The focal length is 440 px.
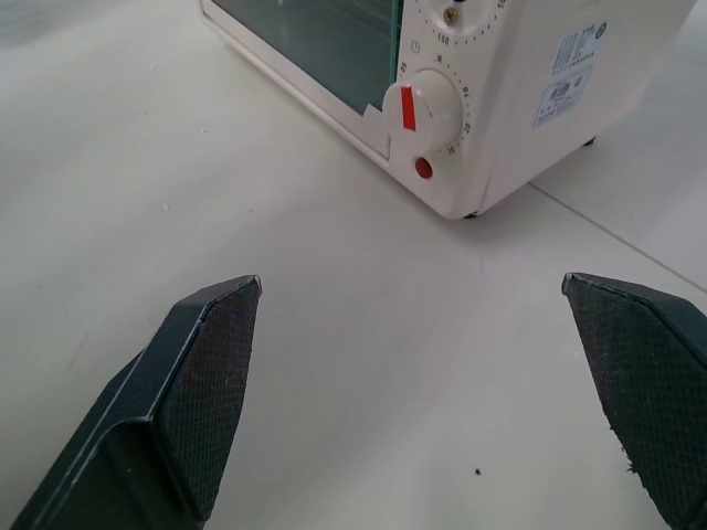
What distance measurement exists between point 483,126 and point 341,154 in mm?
139

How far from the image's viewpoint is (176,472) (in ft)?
0.204

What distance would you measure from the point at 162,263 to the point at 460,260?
0.174 m

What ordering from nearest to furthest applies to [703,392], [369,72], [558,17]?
1. [703,392]
2. [558,17]
3. [369,72]

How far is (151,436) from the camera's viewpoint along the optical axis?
0.189 ft

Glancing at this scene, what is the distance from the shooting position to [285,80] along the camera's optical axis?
12.41 inches

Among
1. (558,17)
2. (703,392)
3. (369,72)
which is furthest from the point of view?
(369,72)

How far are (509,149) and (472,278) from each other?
0.072 m

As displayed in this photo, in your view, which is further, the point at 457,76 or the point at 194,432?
the point at 457,76

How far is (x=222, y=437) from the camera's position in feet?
0.253

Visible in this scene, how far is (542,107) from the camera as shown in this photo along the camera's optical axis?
21.0 cm

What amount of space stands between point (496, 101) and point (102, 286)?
22.7cm

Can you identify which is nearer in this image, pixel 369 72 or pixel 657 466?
pixel 657 466

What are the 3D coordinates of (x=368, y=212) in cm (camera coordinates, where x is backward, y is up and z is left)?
(-28.0, 3.4, -1.3)

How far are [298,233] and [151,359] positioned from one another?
20.9 centimetres

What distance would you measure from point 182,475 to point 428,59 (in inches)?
7.47

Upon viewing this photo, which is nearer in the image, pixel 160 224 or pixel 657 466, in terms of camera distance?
pixel 657 466

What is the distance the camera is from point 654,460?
71 millimetres

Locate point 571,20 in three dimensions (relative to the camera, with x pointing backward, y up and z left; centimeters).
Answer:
(-17.9, 10.2, -9.3)

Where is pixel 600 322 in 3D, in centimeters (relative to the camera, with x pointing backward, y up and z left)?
(-8.8, -1.2, -5.1)

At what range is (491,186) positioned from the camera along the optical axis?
0.229 meters

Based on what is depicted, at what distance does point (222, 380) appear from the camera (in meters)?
0.078

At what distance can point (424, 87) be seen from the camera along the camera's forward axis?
196 mm
